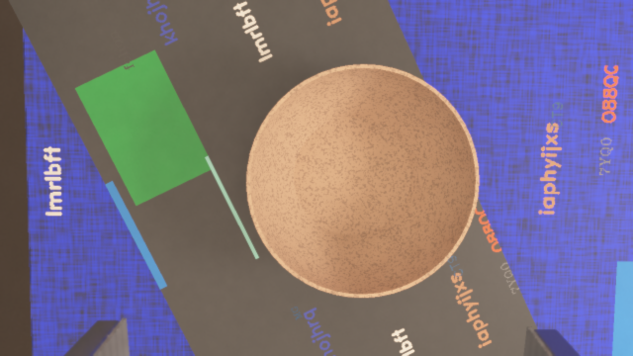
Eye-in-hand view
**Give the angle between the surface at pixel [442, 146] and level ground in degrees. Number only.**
64

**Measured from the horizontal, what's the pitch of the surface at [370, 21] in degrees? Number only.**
0

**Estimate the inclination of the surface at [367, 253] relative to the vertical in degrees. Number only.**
37

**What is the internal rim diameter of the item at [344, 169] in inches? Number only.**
4.8

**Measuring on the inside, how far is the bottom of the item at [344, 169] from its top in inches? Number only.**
2.0

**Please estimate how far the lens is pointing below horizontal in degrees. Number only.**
85

